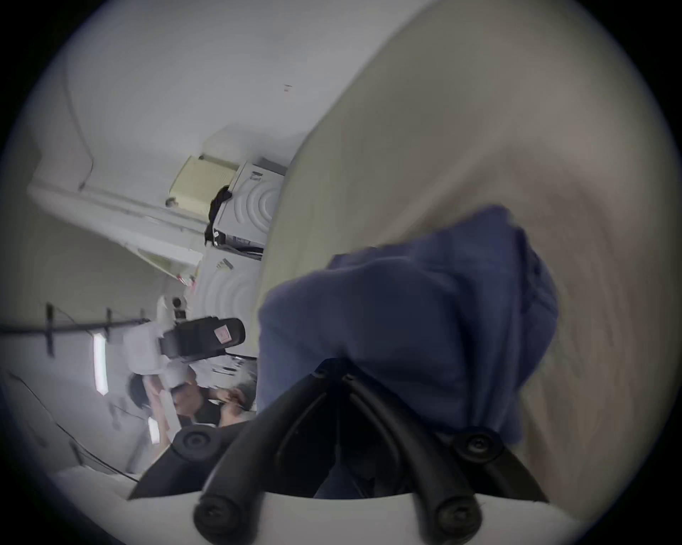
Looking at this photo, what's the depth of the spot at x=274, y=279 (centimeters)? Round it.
51 centimeters
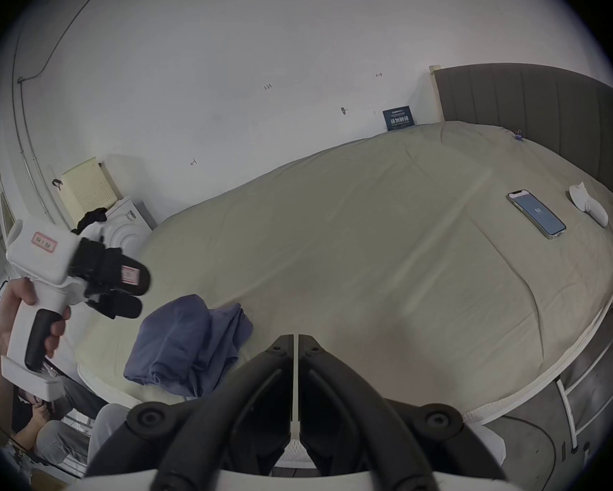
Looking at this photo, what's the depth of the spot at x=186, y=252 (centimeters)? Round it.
60 centimeters
